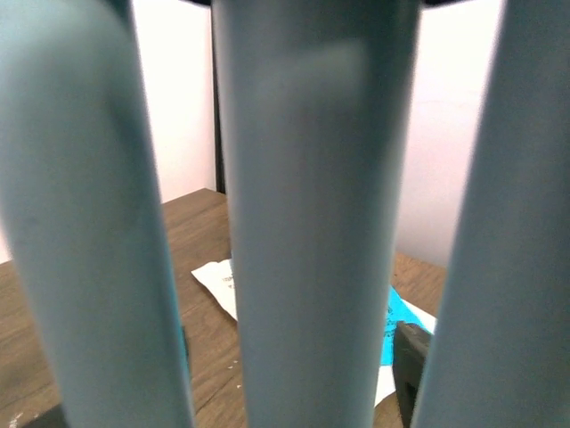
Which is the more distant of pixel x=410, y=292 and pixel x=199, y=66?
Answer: Pixel x=199, y=66
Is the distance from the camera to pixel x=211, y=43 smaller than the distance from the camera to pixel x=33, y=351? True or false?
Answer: False
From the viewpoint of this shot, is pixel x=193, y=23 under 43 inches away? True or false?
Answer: True
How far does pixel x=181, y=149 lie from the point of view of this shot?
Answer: 28.2 inches
